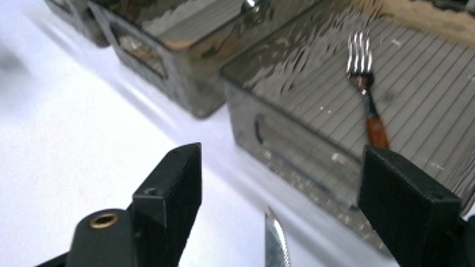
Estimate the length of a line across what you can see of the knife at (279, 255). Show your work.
Real size: about 1.4 cm
Edge pixels: (265, 256), (287, 255)
Apparent size = sqrt((287 - 265)^2 + (256 - 255)^2) = 22 px
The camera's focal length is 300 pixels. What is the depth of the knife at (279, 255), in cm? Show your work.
Distance = focal length * real size / apparent size = 300 * 1.4 / 22 = 19.1 cm
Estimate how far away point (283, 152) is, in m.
0.197
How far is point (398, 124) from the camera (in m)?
0.249
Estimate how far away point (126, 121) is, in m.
0.279
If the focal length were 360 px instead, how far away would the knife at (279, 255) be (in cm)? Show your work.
Distance = focal length * real size / apparent size = 360 * 1.4 / 22 = 22.9 cm
